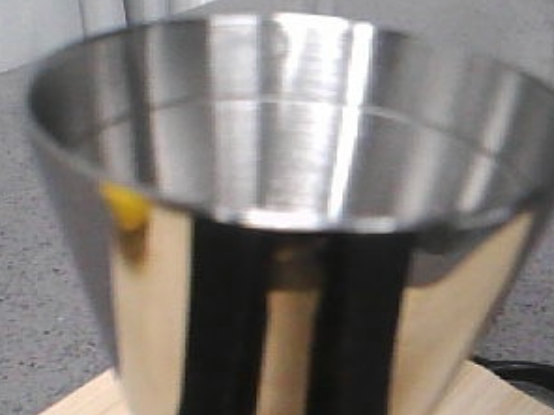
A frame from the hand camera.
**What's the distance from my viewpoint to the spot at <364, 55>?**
10.6 centimeters or so.

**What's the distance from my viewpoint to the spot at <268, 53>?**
10.7 centimeters or so.

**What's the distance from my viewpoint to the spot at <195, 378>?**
6.9 centimeters or so.

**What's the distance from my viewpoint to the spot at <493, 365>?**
32.6 centimeters or so.

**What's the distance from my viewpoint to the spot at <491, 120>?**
10.1 centimeters or so.

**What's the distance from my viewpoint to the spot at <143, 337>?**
7.0 centimeters or so.

